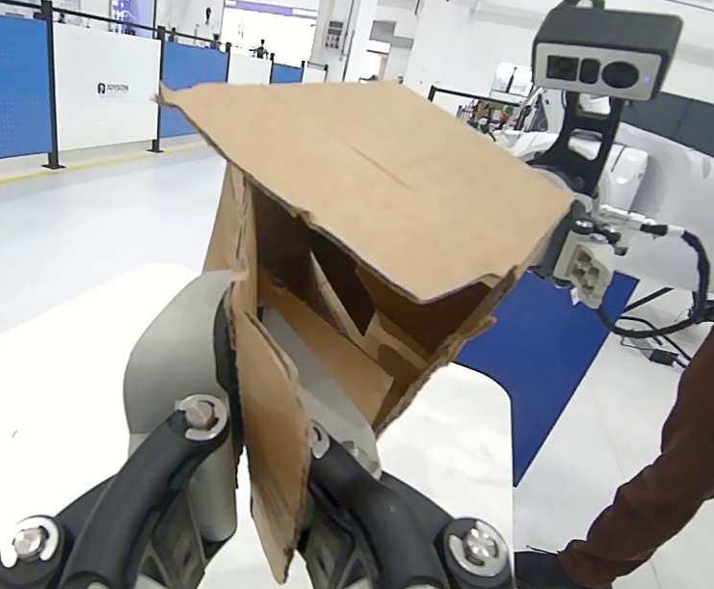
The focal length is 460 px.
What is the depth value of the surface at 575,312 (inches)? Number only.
46.1

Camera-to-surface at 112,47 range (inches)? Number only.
128.5

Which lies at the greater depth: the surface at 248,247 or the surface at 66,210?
surface at 66,210

